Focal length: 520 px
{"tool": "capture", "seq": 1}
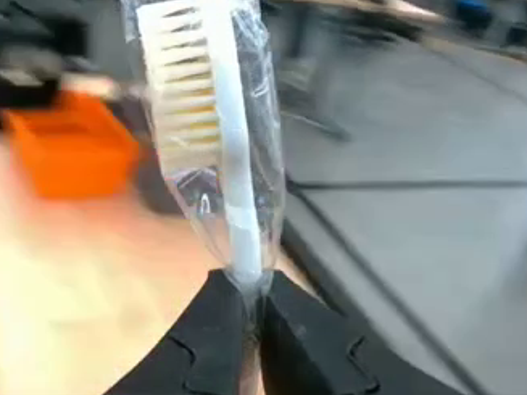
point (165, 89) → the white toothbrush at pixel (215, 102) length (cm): 0.9
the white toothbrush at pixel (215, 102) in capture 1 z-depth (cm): 8.6
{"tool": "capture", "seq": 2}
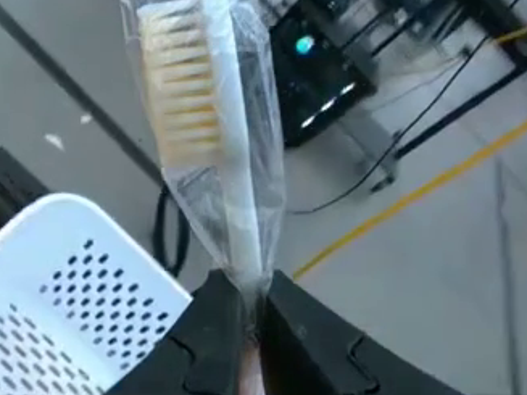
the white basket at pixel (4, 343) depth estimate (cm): 26.3
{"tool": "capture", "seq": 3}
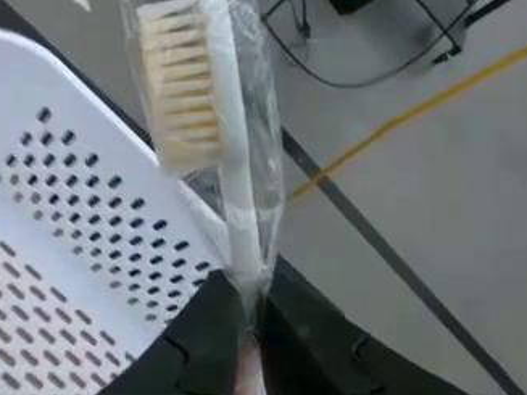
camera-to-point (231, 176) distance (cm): 8.7
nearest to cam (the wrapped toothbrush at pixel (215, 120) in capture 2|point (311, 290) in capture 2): wrapped toothbrush at pixel (215, 120) in capture 2
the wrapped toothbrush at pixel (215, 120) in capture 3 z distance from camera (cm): 8.4
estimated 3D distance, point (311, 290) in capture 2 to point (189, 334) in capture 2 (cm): 190.2
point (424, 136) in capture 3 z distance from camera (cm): 224.6
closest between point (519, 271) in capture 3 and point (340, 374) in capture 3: point (340, 374) in capture 3
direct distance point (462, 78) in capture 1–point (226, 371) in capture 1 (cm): 568.5
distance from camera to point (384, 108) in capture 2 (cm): 314.1
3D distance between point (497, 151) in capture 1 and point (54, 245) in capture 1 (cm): 378.3
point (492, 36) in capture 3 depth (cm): 290.7
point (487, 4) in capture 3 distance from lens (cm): 267.4
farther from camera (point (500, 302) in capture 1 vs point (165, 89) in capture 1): point (500, 302) in capture 1
